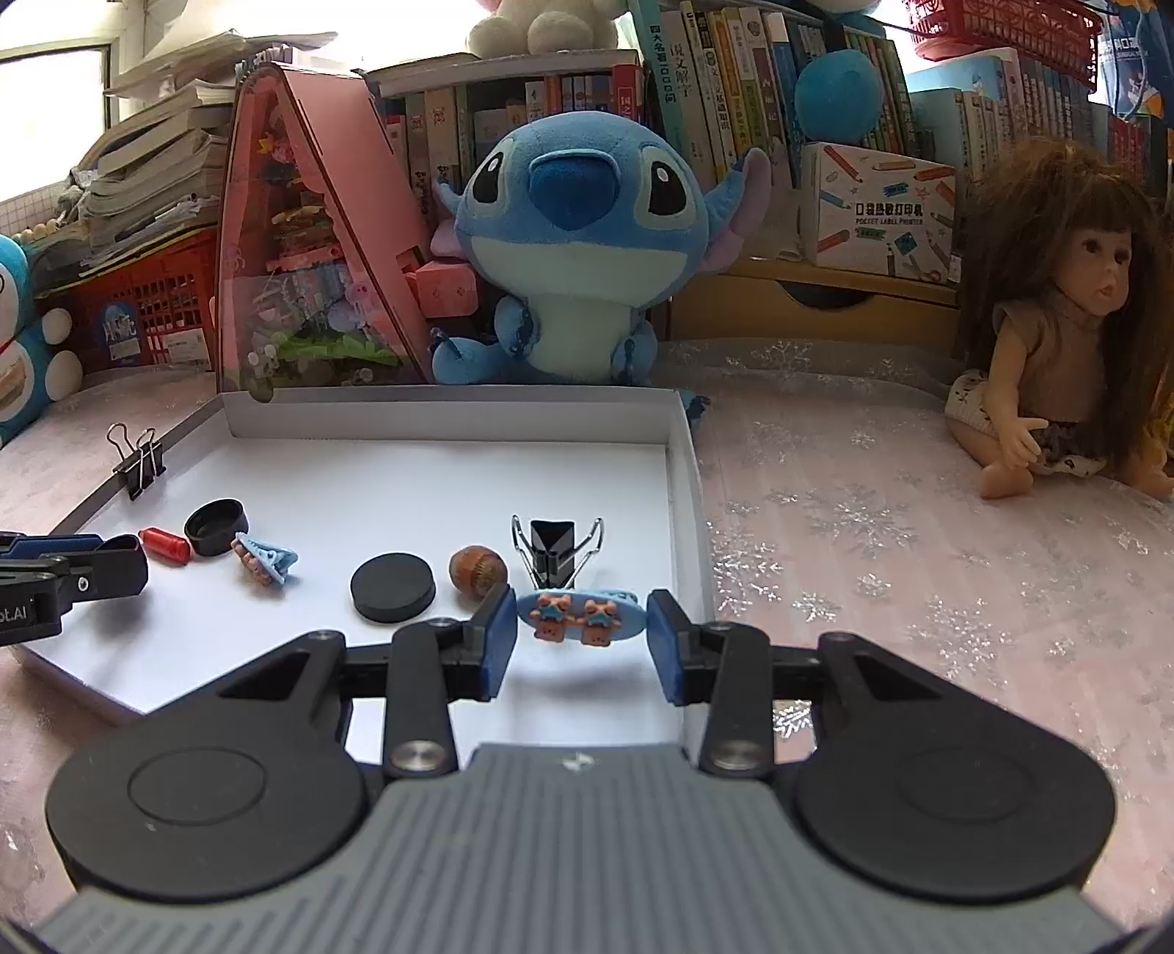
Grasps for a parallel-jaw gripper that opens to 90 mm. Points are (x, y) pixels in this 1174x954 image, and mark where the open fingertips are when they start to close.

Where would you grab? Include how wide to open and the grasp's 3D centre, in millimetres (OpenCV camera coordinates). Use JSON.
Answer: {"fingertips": [[371, 656], [415, 537]], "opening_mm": 66, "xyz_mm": [-73, 49, 203]}

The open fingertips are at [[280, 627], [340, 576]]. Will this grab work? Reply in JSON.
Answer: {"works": false, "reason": "misses"}

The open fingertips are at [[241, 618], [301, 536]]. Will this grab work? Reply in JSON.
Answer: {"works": true}

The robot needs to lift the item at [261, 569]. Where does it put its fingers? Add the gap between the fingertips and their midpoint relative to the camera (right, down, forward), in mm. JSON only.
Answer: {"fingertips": [[245, 600], [287, 547]], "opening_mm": 35, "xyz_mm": [-135, 46, 205]}

